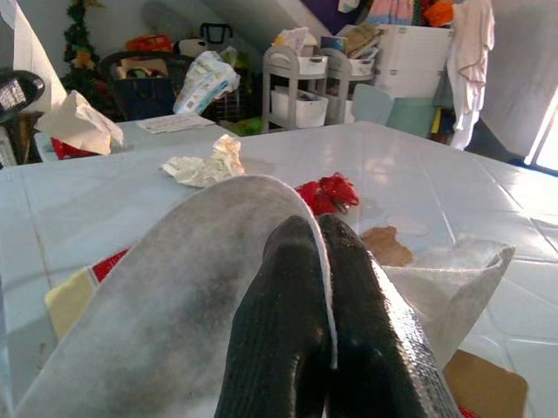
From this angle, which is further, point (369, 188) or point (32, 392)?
point (369, 188)

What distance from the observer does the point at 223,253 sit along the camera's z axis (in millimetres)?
140

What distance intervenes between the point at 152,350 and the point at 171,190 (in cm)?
32.9

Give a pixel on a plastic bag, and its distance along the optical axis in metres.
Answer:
(209,286), 0.146 metres

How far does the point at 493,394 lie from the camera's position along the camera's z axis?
207mm

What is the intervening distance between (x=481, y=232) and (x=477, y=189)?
0.491 ft

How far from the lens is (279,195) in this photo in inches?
4.50

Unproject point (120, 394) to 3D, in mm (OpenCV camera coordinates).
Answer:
(-72, 86, 160)

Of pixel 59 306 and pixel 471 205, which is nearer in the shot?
pixel 59 306

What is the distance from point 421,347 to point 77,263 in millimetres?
333

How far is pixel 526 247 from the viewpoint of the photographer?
16.12 inches

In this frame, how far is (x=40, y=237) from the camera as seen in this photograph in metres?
0.352

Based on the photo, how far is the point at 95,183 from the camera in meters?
0.464

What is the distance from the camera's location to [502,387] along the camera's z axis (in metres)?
0.211

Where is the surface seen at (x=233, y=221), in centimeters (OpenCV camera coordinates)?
(-1.8, 0.6, 13.3)

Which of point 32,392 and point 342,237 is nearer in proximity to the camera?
point 342,237

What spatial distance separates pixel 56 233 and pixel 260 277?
0.366 m

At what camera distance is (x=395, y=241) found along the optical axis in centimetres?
34.3
